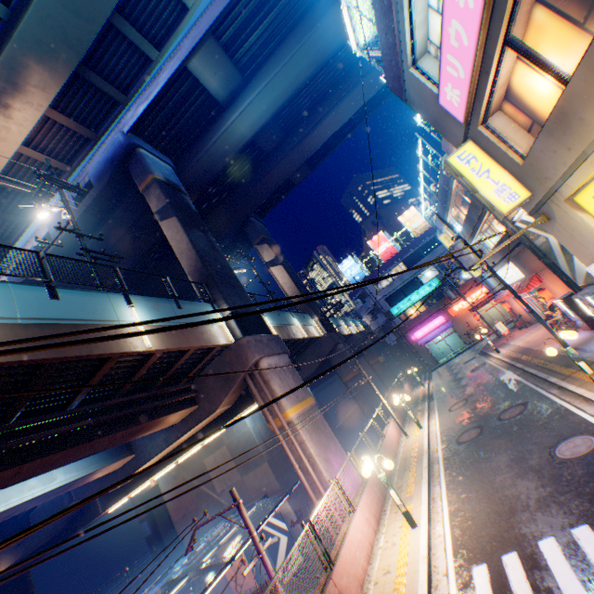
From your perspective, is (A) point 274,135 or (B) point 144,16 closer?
(B) point 144,16

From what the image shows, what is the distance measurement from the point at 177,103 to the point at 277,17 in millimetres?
8641

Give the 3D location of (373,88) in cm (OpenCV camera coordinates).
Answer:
(692, -1883, 2684)

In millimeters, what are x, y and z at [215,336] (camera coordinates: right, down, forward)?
(-3941, 1914, 14414)

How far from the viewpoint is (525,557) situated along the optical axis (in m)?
6.21

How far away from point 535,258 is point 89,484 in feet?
100.0

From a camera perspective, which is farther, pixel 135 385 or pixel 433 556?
pixel 135 385

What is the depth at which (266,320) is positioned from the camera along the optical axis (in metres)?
20.2

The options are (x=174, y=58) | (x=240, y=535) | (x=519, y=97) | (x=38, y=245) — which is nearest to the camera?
(x=519, y=97)

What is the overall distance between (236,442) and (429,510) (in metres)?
19.8

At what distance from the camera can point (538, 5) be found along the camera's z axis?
541 centimetres

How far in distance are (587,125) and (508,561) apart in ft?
29.3

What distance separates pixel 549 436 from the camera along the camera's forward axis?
9602 millimetres

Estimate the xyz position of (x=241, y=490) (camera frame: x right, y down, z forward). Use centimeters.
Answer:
(-473, 1657, 2544)

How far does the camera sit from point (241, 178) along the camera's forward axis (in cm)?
2920

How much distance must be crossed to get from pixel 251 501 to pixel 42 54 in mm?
31185

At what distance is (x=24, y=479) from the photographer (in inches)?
395

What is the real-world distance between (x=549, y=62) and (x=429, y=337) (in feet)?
127

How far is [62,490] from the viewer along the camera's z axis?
1451 cm

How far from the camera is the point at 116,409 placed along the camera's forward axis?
39.3 ft

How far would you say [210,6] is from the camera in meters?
17.9

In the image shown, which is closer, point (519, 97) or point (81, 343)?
point (81, 343)

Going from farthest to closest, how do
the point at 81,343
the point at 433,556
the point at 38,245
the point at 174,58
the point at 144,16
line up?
the point at 38,245
the point at 174,58
the point at 144,16
the point at 433,556
the point at 81,343
